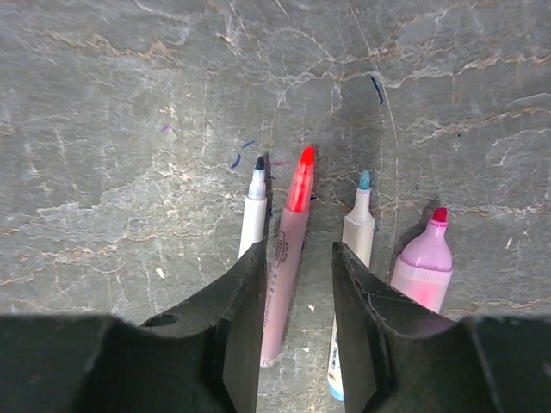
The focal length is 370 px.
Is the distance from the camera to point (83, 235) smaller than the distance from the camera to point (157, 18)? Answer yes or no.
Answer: No
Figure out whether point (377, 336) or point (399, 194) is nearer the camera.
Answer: Point (377, 336)
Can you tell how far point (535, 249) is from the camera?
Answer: 15.4 centimeters
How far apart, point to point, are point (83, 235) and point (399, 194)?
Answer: 14.3 centimeters
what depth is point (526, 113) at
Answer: 13.7 centimeters
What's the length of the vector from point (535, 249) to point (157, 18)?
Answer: 18.2 centimeters
